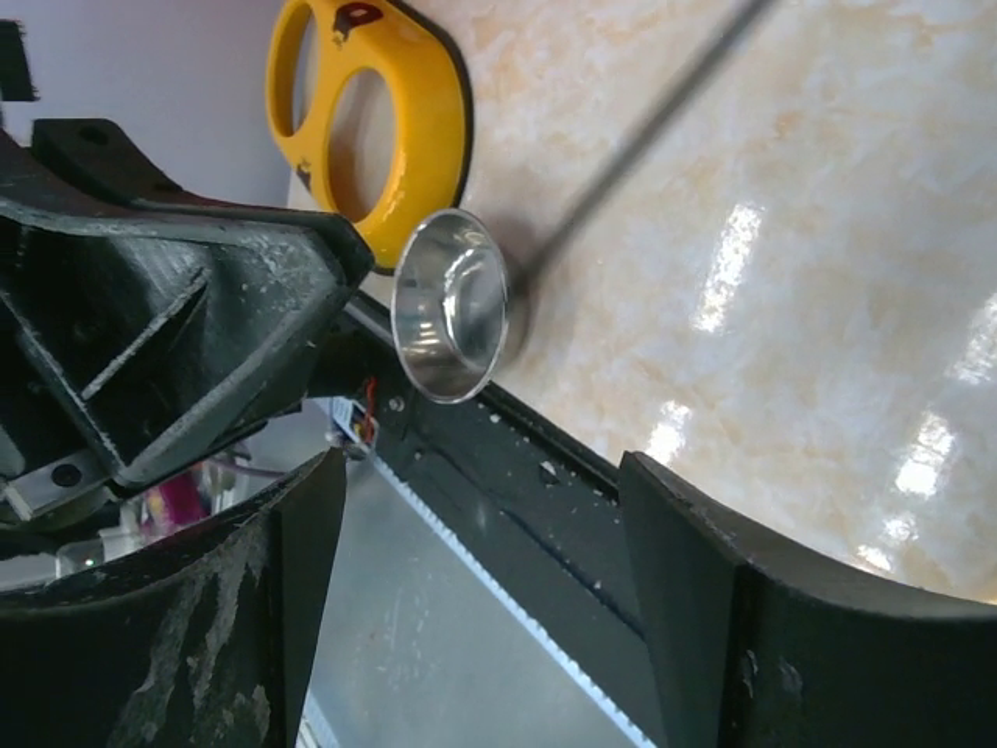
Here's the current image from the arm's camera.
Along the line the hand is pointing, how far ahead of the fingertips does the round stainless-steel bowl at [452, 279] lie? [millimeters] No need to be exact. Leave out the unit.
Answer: 293
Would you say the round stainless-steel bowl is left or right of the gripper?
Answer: left
